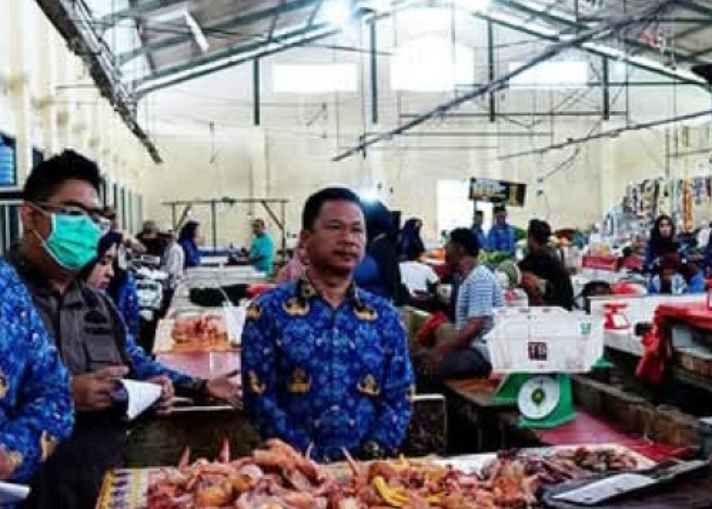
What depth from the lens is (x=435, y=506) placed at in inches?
101

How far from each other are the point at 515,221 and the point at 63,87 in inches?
679

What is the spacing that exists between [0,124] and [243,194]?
1733cm

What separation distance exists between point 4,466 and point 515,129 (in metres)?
26.3

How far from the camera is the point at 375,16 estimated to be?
24.3 metres

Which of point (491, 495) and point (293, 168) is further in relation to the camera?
point (293, 168)

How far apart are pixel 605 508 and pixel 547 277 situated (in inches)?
311

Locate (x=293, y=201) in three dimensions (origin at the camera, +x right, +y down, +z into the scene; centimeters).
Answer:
(-155, -130, 2680)

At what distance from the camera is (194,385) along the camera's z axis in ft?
12.2

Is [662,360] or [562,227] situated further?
[562,227]

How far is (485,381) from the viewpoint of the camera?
703 centimetres

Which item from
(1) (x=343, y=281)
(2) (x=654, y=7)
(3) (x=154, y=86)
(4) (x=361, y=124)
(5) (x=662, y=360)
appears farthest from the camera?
(4) (x=361, y=124)

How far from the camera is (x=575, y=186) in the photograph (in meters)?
28.0

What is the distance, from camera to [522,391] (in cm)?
549

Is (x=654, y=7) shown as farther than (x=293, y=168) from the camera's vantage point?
No

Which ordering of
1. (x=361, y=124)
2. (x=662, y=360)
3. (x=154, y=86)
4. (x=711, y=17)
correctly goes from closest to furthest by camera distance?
(x=662, y=360)
(x=711, y=17)
(x=154, y=86)
(x=361, y=124)

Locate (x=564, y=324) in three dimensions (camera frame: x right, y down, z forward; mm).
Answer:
(1008, 338, 5250)

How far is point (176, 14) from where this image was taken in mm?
16351

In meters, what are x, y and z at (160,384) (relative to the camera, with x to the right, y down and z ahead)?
(-0.62, 0.41, 3.42)

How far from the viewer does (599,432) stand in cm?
531

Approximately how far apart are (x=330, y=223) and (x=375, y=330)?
36 centimetres

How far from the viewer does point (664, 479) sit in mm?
2281

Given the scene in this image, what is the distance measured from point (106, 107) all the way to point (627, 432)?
14.7 metres
